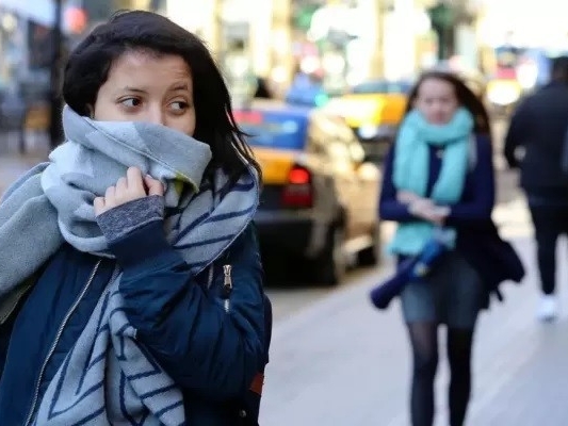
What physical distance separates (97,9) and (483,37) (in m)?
39.1

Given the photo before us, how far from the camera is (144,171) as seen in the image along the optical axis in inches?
94.4

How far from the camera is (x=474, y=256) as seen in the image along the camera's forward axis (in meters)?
6.23

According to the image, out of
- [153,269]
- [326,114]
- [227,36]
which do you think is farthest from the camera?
[227,36]

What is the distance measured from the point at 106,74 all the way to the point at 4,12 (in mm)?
37729

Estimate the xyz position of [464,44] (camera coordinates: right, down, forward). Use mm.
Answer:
(9083, -8519, 75813)

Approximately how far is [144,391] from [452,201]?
412 cm

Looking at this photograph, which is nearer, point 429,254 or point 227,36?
point 429,254

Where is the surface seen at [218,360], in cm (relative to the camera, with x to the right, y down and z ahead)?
(-10, 23, 232)

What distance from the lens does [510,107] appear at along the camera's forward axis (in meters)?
55.1

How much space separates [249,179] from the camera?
2.55 metres

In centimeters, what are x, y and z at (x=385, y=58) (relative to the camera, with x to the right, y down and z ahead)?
(448, -686, 6650)

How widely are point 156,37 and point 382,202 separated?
4.12 metres

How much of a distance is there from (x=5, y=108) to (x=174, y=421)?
33.5m

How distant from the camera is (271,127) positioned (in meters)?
13.0

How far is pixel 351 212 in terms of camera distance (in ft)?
45.2

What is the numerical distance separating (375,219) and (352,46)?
4392cm

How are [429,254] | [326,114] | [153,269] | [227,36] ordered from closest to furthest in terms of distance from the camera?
[153,269], [429,254], [326,114], [227,36]

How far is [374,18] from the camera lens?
203ft

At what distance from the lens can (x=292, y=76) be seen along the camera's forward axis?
48133mm

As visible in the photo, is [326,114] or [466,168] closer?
[466,168]

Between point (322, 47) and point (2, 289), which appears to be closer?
point (2, 289)

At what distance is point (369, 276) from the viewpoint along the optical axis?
47.5 feet
